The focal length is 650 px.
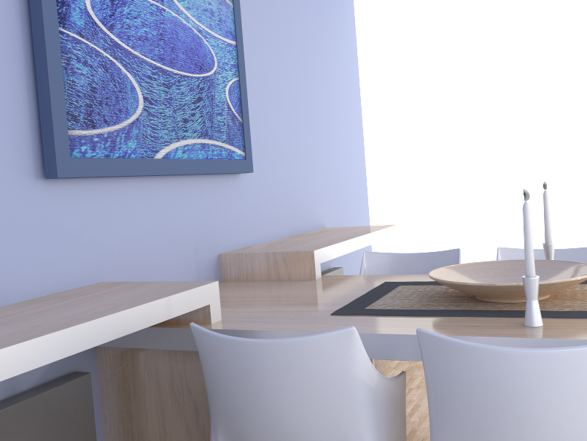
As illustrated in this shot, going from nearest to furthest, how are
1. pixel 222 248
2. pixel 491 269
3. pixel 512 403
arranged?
pixel 512 403 < pixel 491 269 < pixel 222 248

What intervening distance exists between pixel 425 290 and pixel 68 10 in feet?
4.87

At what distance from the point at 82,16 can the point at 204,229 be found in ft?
3.43

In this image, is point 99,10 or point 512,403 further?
point 99,10

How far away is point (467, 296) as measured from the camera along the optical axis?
2.08 metres

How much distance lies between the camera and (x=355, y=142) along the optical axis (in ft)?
15.3

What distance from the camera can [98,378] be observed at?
2.15 meters

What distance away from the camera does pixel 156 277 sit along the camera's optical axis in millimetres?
2463

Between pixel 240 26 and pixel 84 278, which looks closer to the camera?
pixel 84 278

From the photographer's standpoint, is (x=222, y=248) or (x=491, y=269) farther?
(x=222, y=248)

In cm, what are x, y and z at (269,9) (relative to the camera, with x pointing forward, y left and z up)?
(347, 13, 113)

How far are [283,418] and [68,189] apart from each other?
41.5 inches

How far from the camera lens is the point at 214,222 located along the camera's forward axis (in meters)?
2.86

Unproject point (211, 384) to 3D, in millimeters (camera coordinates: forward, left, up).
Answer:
(1610, 203, -407)

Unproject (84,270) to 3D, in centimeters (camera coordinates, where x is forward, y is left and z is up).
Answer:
(211, 69, -16)

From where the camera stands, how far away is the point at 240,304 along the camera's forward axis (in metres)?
2.24

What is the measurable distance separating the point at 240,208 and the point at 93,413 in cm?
131

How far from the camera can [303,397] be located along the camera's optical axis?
1.48m

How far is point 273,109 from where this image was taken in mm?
3453

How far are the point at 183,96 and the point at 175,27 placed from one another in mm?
272

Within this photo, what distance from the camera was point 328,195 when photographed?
4.12 m

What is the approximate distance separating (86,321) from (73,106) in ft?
2.68

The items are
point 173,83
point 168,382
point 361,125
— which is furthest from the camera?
point 361,125
